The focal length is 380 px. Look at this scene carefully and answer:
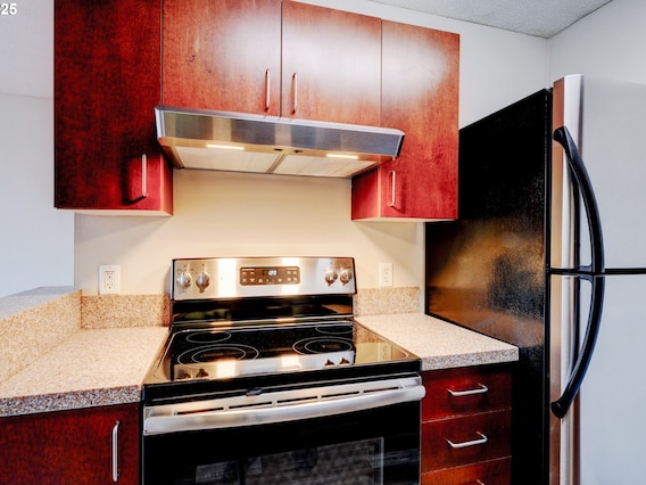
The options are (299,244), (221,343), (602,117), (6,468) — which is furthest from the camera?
(299,244)

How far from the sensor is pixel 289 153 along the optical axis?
4.45 feet

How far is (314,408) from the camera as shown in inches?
42.4

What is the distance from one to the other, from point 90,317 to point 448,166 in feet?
5.24

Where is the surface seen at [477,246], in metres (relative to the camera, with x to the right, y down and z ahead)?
(0.64, 0.02, 1.59)

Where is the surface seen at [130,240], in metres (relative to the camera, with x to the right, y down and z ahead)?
(-0.81, -0.01, 1.62)

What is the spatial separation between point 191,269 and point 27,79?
9.03 ft

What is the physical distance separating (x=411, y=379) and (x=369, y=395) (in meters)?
0.16

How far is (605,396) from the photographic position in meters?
1.22

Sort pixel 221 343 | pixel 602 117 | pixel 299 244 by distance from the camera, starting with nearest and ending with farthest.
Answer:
1. pixel 602 117
2. pixel 221 343
3. pixel 299 244

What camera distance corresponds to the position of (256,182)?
1.75 m

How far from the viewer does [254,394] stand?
1.07 m

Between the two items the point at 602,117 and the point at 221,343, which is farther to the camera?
the point at 221,343

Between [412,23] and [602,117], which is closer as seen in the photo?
[602,117]

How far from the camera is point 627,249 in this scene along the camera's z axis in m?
1.22

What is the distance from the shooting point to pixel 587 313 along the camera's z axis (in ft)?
3.91

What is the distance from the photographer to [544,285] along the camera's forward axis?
125 cm

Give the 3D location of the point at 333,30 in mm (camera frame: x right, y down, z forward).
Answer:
(41, -798, 1439)

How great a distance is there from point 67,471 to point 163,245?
0.89 m

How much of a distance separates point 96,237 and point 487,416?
1658 millimetres

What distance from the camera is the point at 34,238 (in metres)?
3.53

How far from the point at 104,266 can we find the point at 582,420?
1833mm

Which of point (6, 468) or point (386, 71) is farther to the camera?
point (386, 71)
